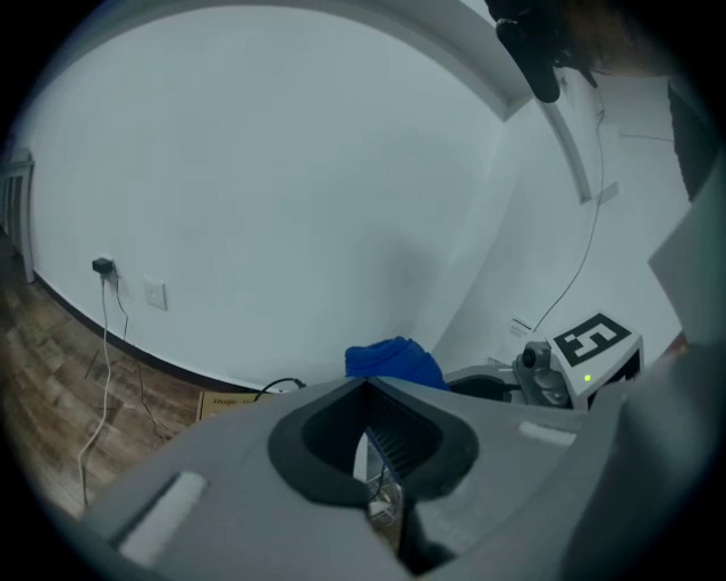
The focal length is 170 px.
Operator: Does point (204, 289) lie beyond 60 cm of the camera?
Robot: no
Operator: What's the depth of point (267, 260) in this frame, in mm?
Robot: It's roughly 385 mm from the lens.
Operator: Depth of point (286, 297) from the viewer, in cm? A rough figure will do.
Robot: Around 43 cm.
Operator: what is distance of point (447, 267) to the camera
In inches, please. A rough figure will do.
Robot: 20 in or so.
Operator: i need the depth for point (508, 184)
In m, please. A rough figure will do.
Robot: It's roughly 0.35 m from the lens.
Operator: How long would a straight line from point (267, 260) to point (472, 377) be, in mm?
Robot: roughly 453 mm
